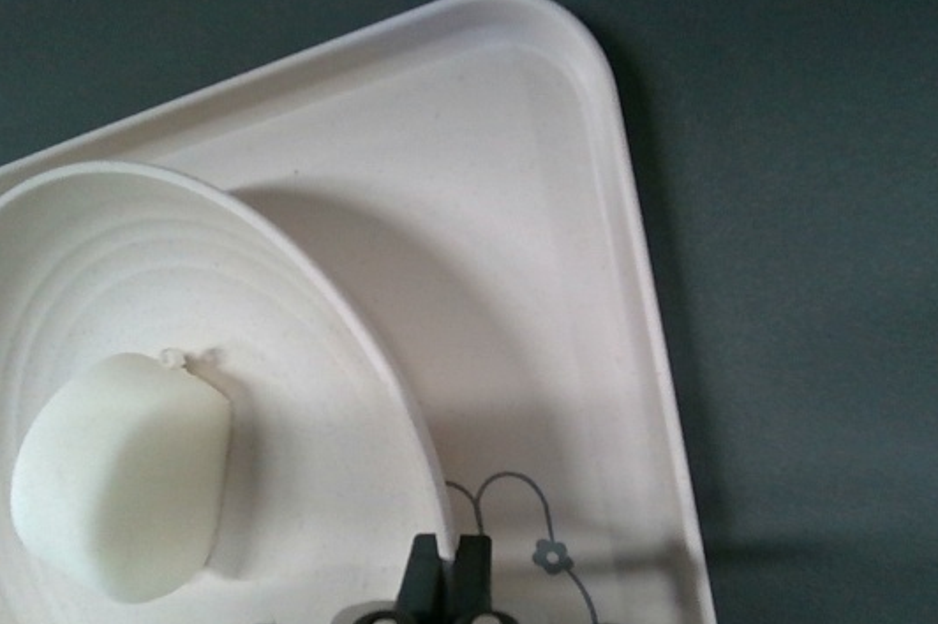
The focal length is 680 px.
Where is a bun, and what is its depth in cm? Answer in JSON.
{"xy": [126, 475], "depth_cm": 14.9}
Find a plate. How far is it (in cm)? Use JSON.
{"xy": [355, 378], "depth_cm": 16.5}
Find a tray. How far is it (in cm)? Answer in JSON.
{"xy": [513, 184], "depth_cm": 17.7}
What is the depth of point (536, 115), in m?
0.173
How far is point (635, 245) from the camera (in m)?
0.166
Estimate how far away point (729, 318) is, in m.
0.167
